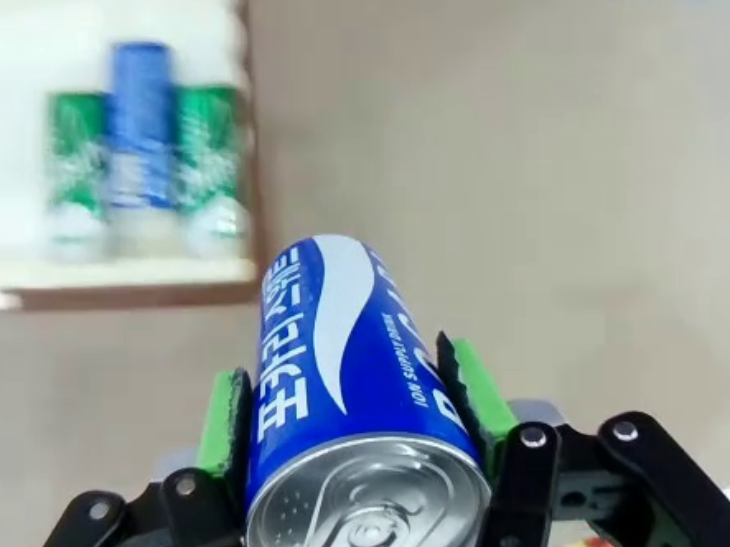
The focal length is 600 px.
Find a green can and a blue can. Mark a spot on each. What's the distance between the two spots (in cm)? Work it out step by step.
Green can: pixel (213, 213), depth ≈ 45.0 cm
Blue can: pixel (140, 98), depth ≈ 43.8 cm
Offset across the image ≈ 10.4 cm
Depth offset = 45.0 − 43.8 = 1.2 cm
Total distance = √(offset across the image² + depth offset²) = √(10.4² + 1.2²) = 10.5 cm
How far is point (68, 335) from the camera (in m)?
0.490
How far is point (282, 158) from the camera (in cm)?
50.4
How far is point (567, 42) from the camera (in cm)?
52.9
